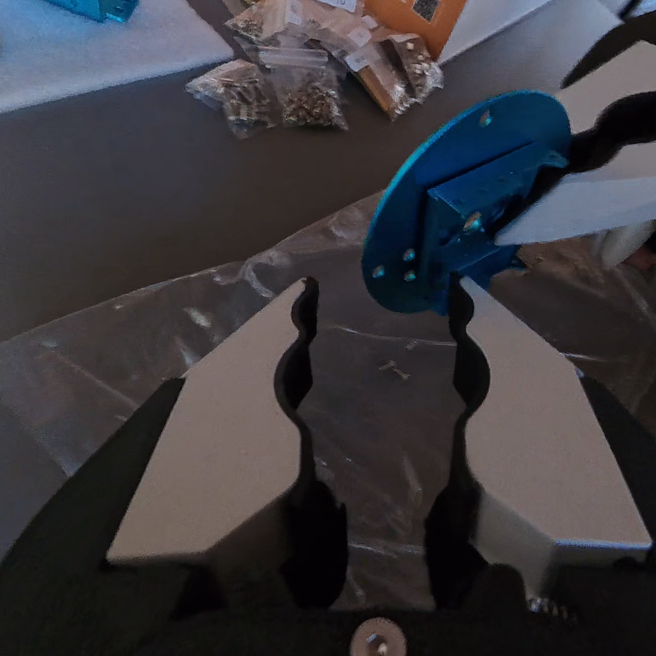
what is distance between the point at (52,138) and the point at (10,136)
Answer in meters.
~0.014 meters.
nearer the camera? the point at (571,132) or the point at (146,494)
The point at (146,494).
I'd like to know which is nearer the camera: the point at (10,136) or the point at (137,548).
The point at (137,548).
